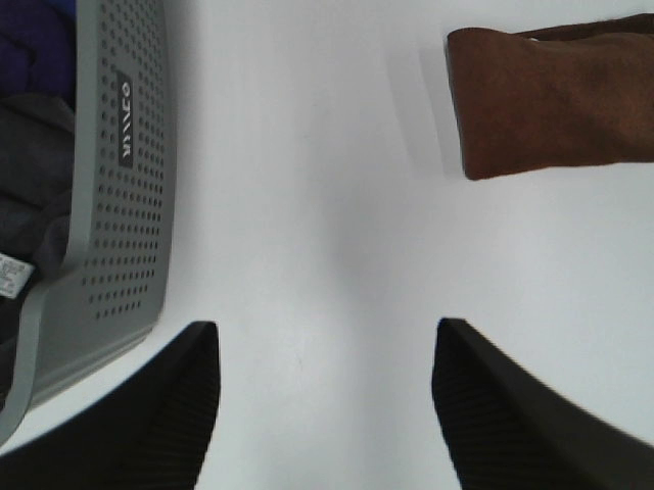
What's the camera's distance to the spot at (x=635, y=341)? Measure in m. Estimated at 0.39 metres.
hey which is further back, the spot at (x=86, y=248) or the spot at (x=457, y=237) It's the spot at (x=457, y=237).
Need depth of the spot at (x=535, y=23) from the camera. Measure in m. About 0.41 metres from the camera.
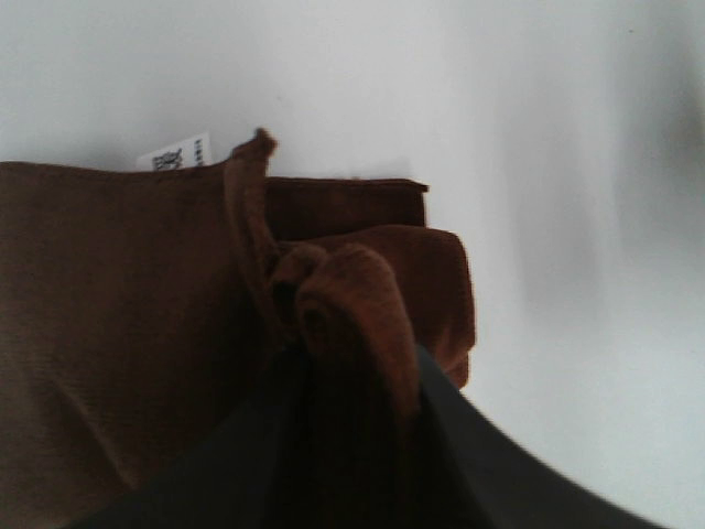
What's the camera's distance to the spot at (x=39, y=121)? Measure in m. Estimated at 0.21 metres.
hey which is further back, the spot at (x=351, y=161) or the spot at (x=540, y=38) It's the spot at (x=540, y=38).
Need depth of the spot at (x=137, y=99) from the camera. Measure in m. About 0.22 metres from the camera.
